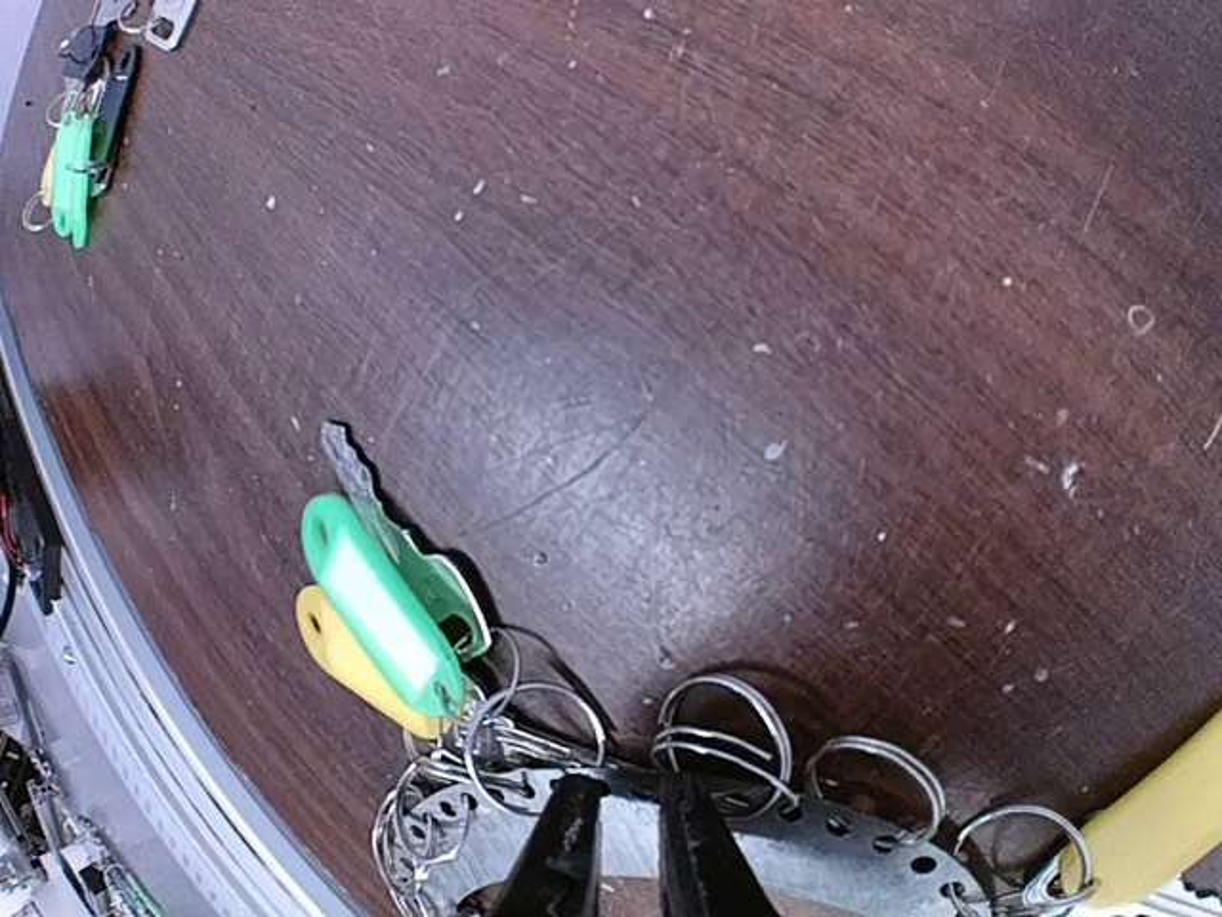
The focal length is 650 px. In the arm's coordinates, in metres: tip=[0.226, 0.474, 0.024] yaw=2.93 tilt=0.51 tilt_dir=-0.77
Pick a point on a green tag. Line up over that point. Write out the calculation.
Green tag: pixel (382, 602)
Spot straight below the gripper: (642, 784)
Error right in the image ≈ -0.047 m
Error up in the image ≈ 0.027 m
Image right, in the arm's axes = (cos(yaw), sin(yaw)) = (cos(2.93), sin(2.93)) = (-0.978, 0.210)
Image up, in the arm's axes = (-sin(yaw), cos(yaw)) = (-0.210, -0.978)
Move = error right · image right + error up · image up = -0.047 · (-0.978, 0.210) + 0.027 · (-0.210, -0.978) = (0.040, -0.036) m
Goal = tip + move = (0.226, 0.474) + (0.040, -0.036) = (0.266, 0.438) m
Length of the move = √(0.040² + (-0.036)²) = 0.054 m
Lined up before the move (within 0.02 m)? 0.054 ≥ 0.02, so no
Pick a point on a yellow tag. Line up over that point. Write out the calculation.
Yellow tag: pixel (342, 660)
Spot straight below the gripper: (642, 784)
Error right in the image ≈ -0.065 m
Error up in the image ≈ 0.009 m
Image right, in the arm's axes = (cos(yaw), sin(yaw)) = (cos(2.93), sin(2.93)) = (-0.978, 0.210)
Image up, in the arm's axes = (-sin(yaw), cos(yaw)) = (-0.210, -0.978)
Move = error right · image right + error up · image up = -0.065 · (-0.978, 0.210) + 0.009 · (-0.210, -0.978) = (0.062, -0.022) m
Goal = tip + move = (0.226, 0.474) + (0.062, -0.022) = (0.288, 0.452) m
Length of the move = √(0.062² + (-0.022)²) = 0.066 m
Lined up before the move (within 0.02 m)? 0.066 ≥ 0.02, so no
